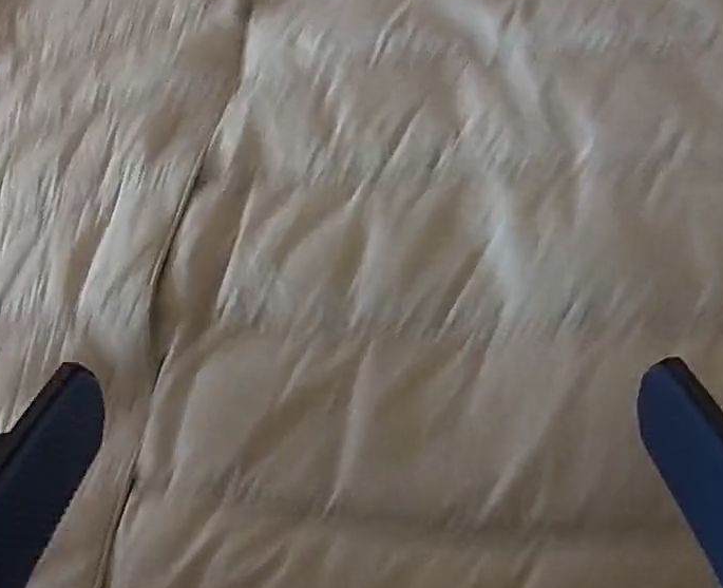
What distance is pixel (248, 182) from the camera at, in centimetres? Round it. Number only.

19

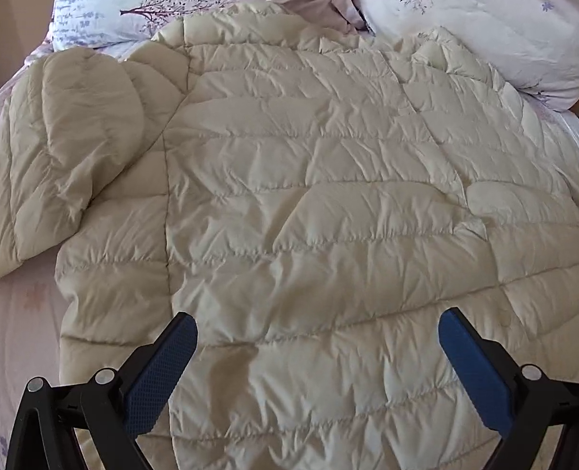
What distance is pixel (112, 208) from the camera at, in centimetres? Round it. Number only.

15

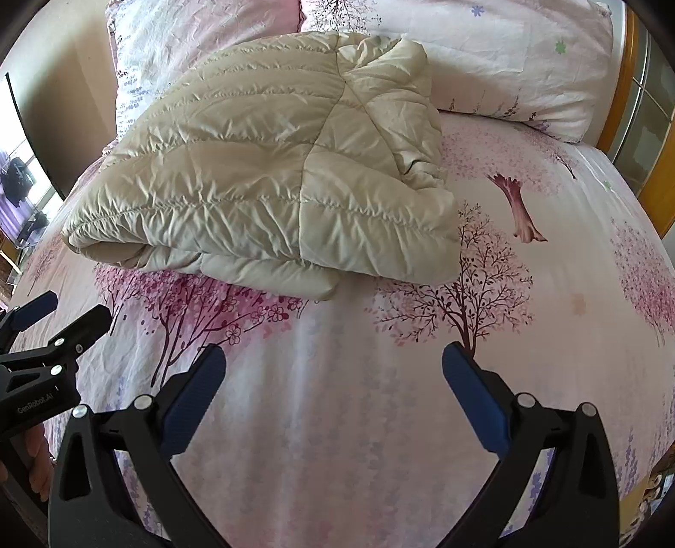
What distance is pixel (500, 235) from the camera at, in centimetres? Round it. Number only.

18

